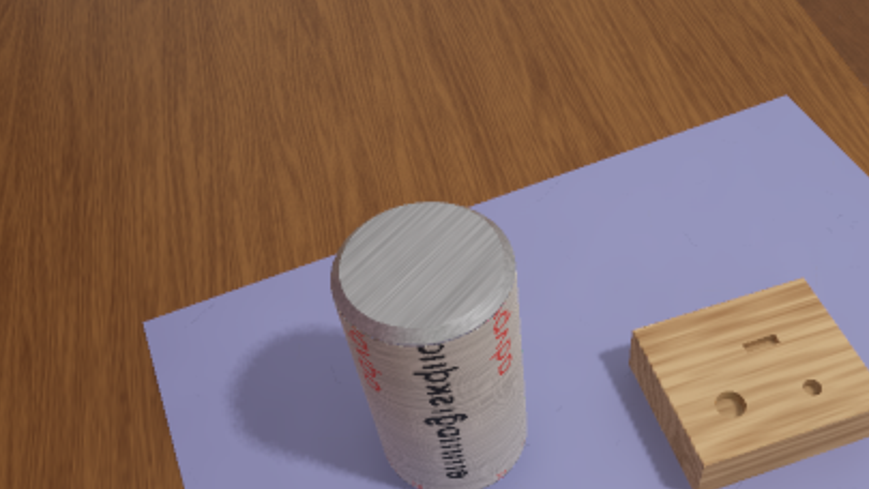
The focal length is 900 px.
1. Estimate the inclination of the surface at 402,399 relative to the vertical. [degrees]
around 0 degrees
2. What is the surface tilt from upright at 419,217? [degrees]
around 90 degrees
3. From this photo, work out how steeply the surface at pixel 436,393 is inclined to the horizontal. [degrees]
around 90 degrees
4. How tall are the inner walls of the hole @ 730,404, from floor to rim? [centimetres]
around 0.6 centimeters
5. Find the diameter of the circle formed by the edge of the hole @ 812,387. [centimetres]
around 0.8 centimeters
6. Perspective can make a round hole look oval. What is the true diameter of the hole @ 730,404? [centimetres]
around 1.3 centimeters
